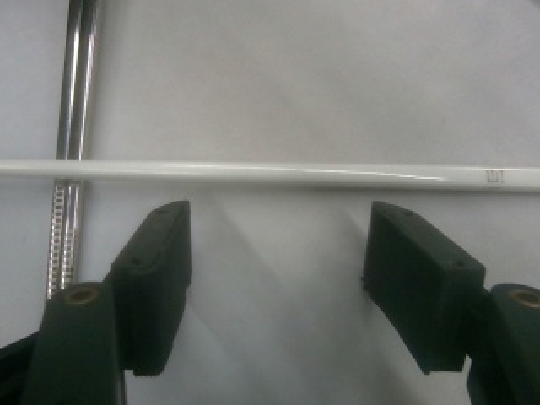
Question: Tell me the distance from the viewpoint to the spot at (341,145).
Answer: It's 12.2 cm away.

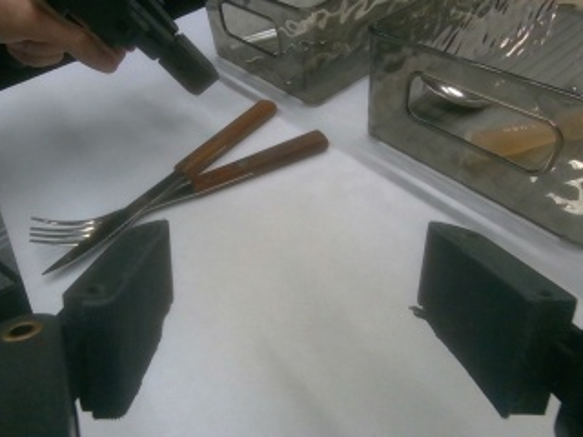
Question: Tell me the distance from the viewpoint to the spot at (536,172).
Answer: It's 20.4 cm away.

